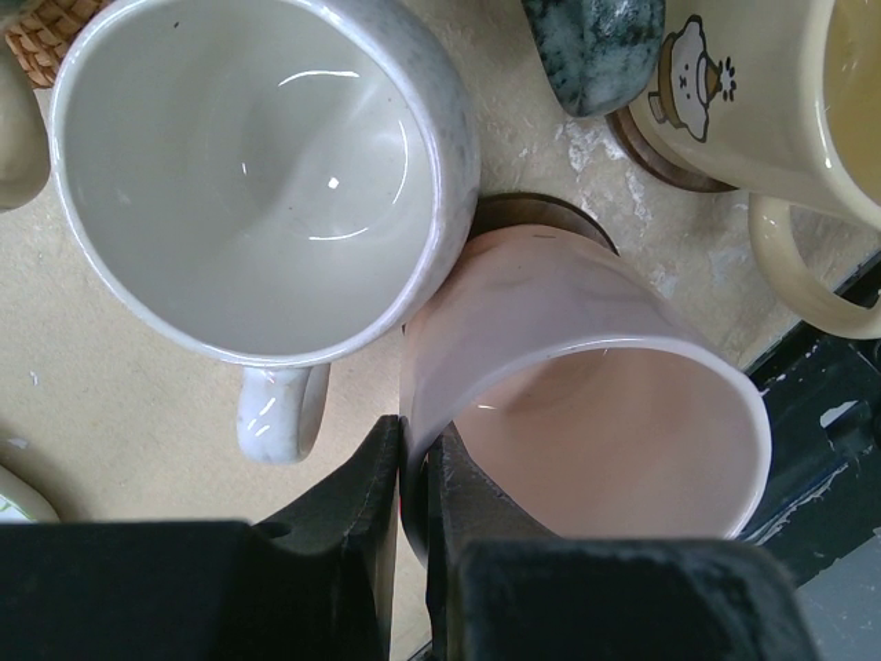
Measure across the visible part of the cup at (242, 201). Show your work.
True span ≈ 8.8 cm
Opposite edges: (123, 300), (437, 42)
Apparent span = √((437 − 123)² + (300 − 42)²) = 406 px
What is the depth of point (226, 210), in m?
0.16
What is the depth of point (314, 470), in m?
0.25
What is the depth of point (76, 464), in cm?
24.4
